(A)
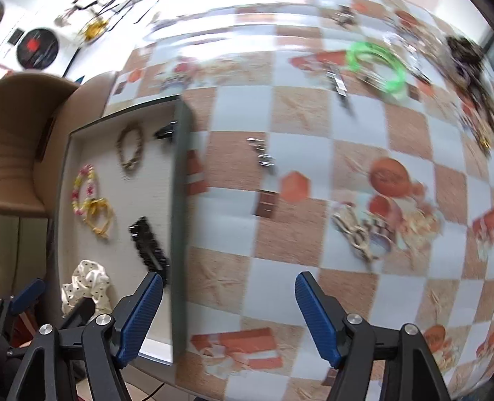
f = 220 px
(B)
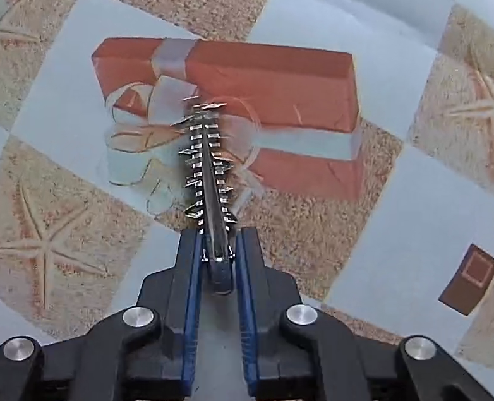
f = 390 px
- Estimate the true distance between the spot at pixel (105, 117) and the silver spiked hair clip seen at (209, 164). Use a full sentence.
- A string stretched from the spot at pixel (105, 117) to the silver spiked hair clip seen at (209, 164) would measure 1.6 inches.
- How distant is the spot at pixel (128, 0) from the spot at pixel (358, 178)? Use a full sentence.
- Between the spot at pixel (358, 178) and the spot at pixel (128, 0), the distance is 4.1 inches.
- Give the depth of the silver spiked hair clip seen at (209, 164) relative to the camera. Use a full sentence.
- The distance between the lens and the silver spiked hair clip seen at (209, 164) is 5.0 inches.
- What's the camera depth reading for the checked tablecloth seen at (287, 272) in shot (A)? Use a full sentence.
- Relative to the camera, the checked tablecloth seen at (287, 272) in shot (A) sits at a depth of 7.8 inches.
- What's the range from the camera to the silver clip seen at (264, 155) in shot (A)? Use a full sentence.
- The silver clip seen at (264, 155) in shot (A) has a depth from the camera of 8.6 inches.
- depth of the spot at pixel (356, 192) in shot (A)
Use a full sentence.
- Measured from the camera, the spot at pixel (356, 192) in shot (A) is 7.7 inches away.
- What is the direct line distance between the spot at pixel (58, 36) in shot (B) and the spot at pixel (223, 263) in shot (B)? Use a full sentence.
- In the real scene, the spot at pixel (58, 36) in shot (B) and the spot at pixel (223, 263) in shot (B) are separated by 4.0 inches, point to point.
